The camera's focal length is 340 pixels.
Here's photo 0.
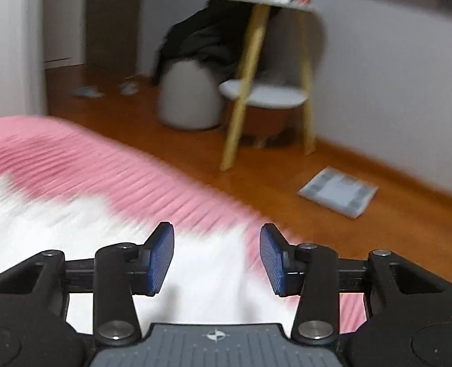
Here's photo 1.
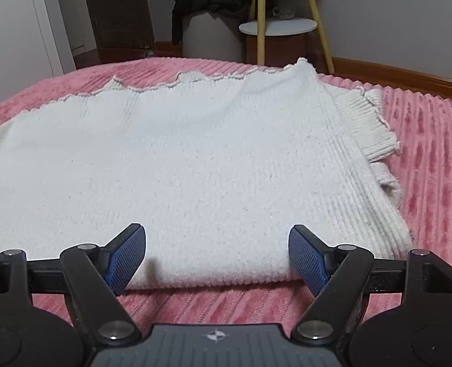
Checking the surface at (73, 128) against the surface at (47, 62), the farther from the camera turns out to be the surface at (47, 62).
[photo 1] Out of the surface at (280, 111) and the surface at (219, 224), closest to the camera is the surface at (219, 224).
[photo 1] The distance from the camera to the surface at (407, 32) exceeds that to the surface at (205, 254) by 114.7 cm.
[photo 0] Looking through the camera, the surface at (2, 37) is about 96.8 cm away.
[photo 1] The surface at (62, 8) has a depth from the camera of 253.2 cm.
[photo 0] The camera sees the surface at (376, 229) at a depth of 114.9 cm.
